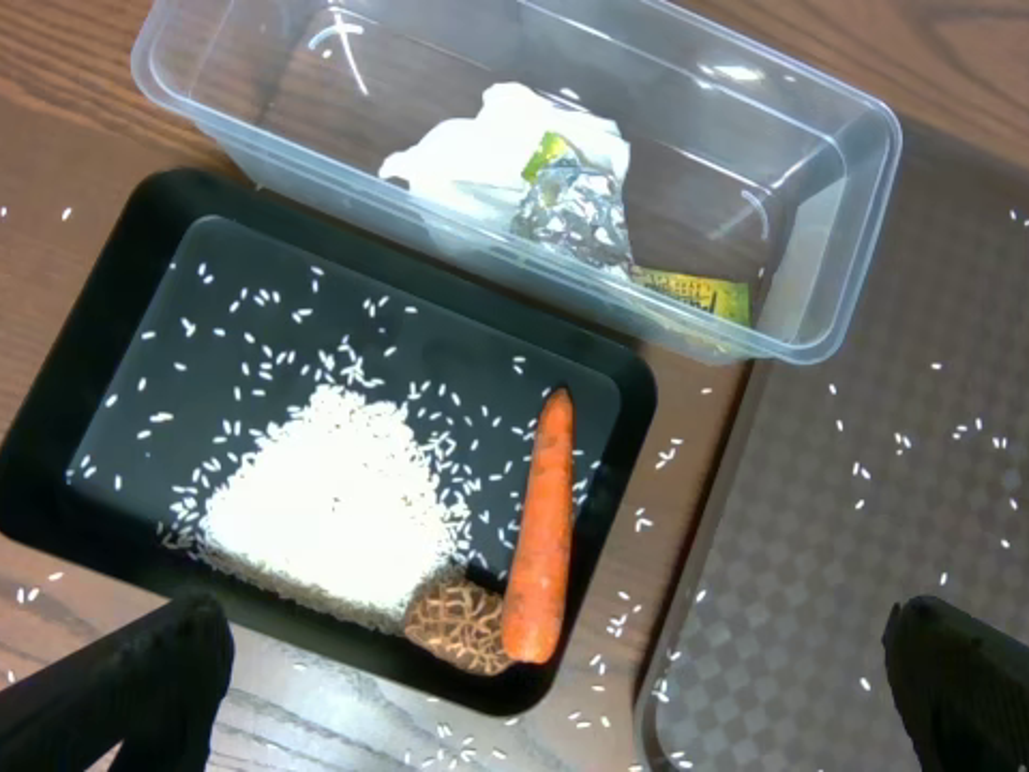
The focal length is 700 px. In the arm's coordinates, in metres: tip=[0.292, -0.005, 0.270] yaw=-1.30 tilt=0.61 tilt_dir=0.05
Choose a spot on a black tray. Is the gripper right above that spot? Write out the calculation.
Black tray: pixel (196, 224)
Spot straight below the gripper: (481, 520)
Error right in the image ≈ -0.154 m
Error up in the image ≈ 0.153 m
Image right, in the arm's axes = (cos(yaw), sin(yaw)) = (cos(-1.30), sin(-1.30)) = (0.267, -0.964)
Image up, in the arm's axes = (-sin(yaw), cos(yaw)) = (0.964, 0.267)
Move = error right * image right + error up * image up = -0.154 * (0.267, -0.964) + 0.153 * (0.964, 0.267) = (0.106, 0.189) m
Goal = tip + move = (0.292, -0.005) + (0.106, 0.189) = (0.398, 0.184) m
Distance to move = sqrt(0.106^2 + 0.189^2) = 0.217 m
Lined up (within 0.02 m)? 0.217 >= 0.02, so no
